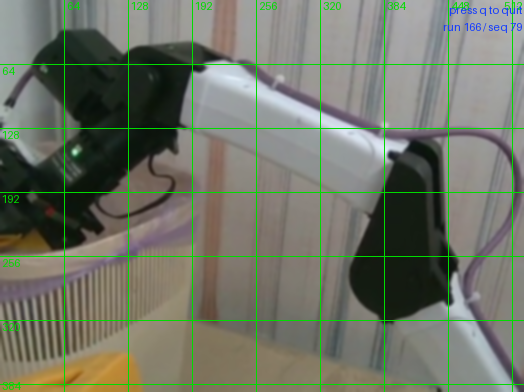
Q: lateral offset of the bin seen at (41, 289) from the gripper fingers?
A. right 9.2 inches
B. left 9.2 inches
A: B
